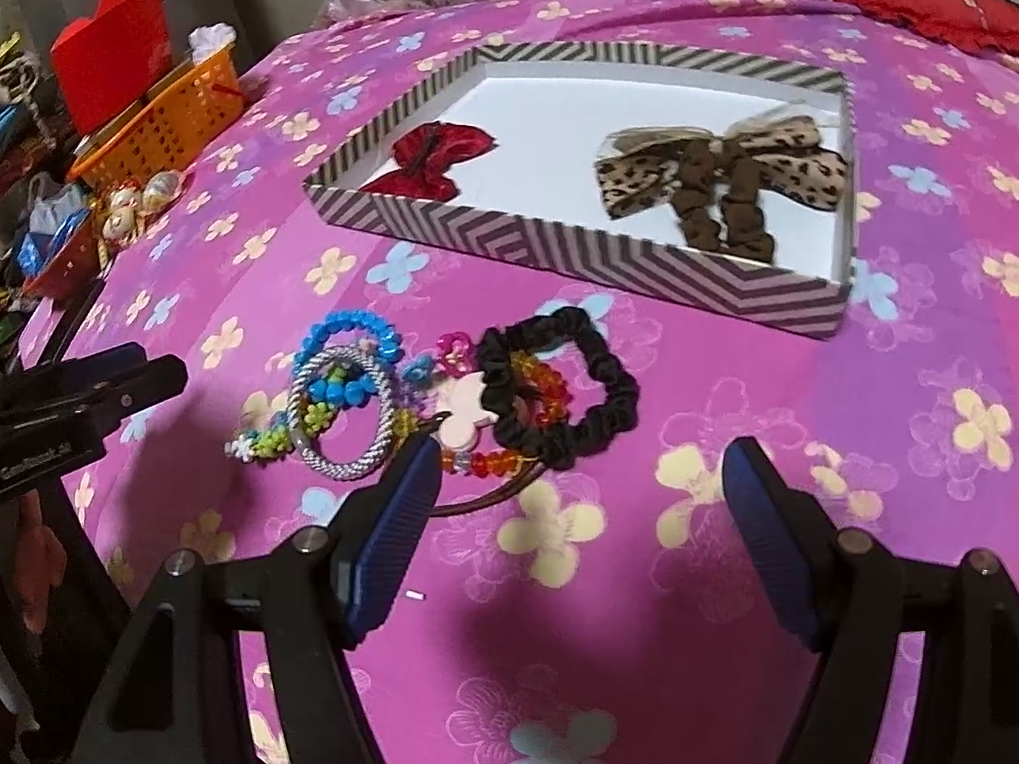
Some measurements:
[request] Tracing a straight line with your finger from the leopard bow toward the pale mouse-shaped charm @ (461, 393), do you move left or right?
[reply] left
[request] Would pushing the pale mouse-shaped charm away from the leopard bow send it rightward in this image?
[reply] no
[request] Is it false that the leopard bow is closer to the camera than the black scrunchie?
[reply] yes
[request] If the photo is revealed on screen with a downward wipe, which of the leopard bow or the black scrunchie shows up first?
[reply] the leopard bow
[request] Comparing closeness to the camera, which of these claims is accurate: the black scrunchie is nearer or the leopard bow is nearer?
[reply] the black scrunchie is nearer
